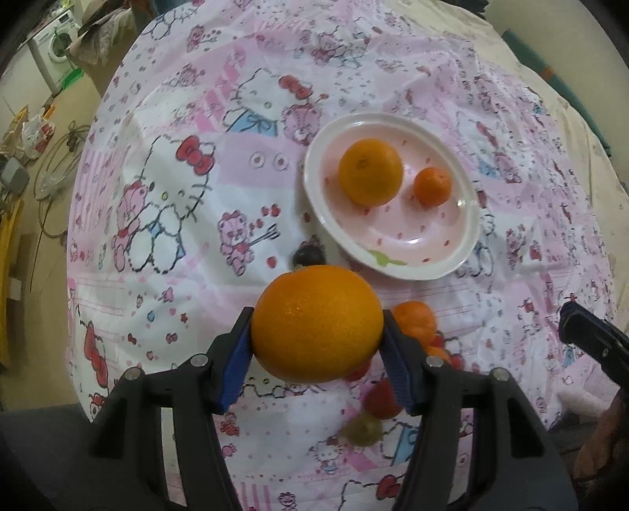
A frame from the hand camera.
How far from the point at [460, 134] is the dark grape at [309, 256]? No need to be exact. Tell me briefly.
approx 32 centimetres
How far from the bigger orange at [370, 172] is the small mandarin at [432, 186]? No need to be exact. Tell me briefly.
approx 8 centimetres
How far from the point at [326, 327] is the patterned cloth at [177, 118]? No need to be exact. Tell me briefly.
approx 25 centimetres
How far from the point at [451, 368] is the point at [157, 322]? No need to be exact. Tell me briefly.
approx 19 centimetres
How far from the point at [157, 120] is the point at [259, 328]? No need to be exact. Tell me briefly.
approx 25 centimetres
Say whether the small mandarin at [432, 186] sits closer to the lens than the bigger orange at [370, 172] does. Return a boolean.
False
